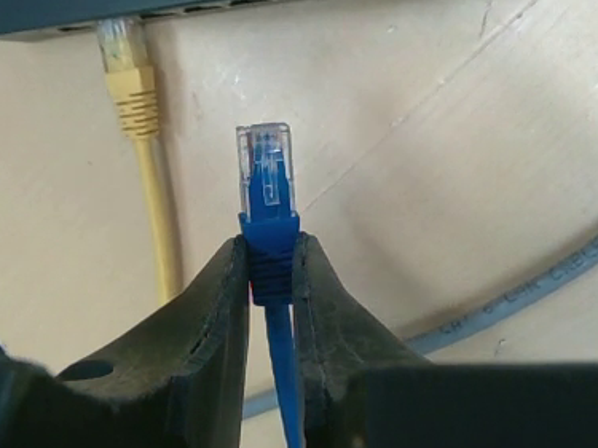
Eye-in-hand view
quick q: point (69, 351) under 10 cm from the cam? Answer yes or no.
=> no
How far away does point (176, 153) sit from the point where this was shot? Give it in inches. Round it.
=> I'd estimate 8 in.
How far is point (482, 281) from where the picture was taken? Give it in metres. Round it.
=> Looks like 0.19 m.
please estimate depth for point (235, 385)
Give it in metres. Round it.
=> Looks like 0.11 m.
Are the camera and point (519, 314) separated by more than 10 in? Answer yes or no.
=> no
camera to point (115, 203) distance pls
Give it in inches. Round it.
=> Its depth is about 9 in.
